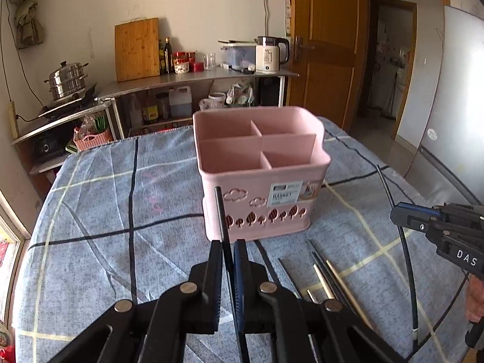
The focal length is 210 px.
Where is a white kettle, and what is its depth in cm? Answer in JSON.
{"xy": [268, 61], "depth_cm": 105.6}
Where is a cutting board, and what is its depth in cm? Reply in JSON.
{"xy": [136, 39], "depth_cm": 104.9}
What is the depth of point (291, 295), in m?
0.074
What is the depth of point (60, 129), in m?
0.977
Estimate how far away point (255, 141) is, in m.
0.235
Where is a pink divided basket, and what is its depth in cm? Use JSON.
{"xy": [289, 171], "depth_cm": 20.8}
